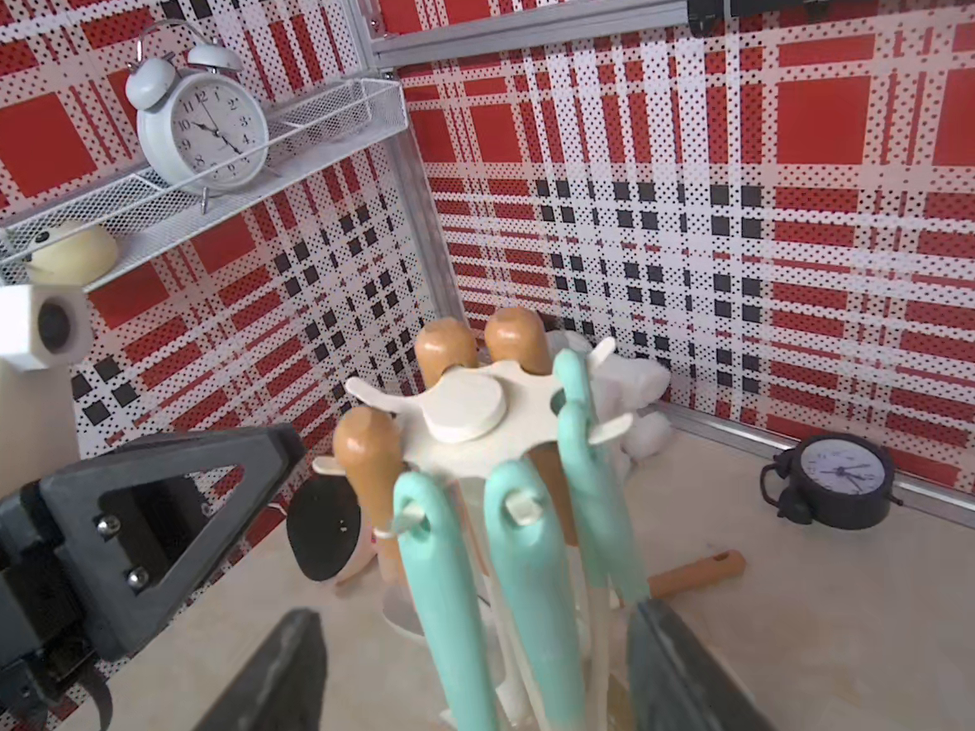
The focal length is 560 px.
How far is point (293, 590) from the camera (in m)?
0.647
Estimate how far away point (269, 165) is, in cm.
59.9
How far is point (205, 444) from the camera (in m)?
0.212
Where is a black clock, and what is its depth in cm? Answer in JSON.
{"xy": [836, 470], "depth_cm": 55.9}
